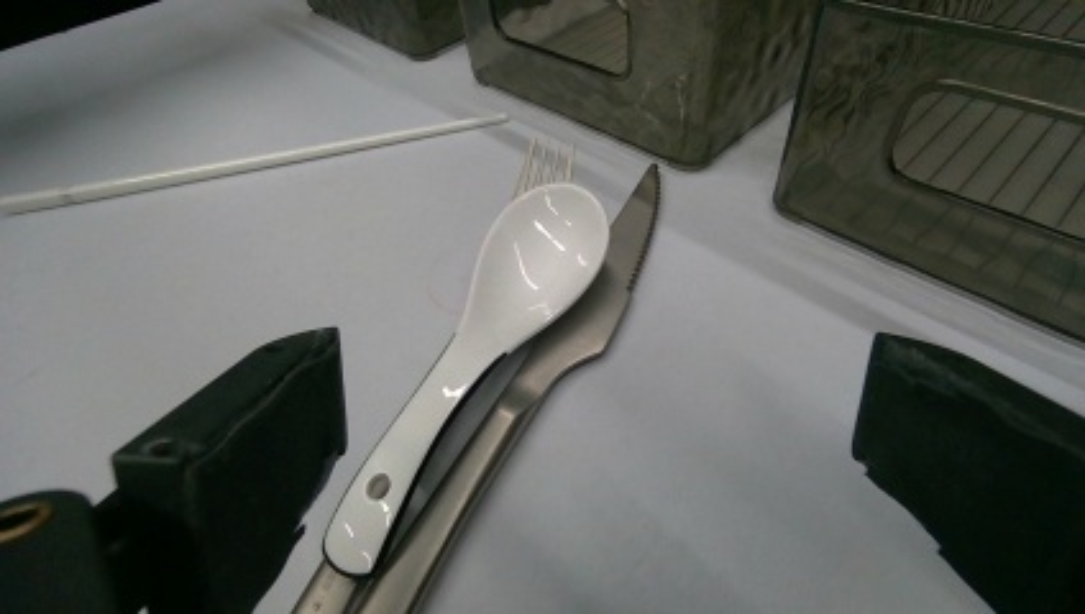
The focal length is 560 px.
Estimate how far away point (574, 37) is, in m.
0.33
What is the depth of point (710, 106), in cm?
21.0
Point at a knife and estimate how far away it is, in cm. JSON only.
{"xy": [574, 341], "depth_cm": 17.7}
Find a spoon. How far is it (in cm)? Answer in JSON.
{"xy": [543, 249], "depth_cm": 18.5}
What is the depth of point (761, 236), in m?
0.20
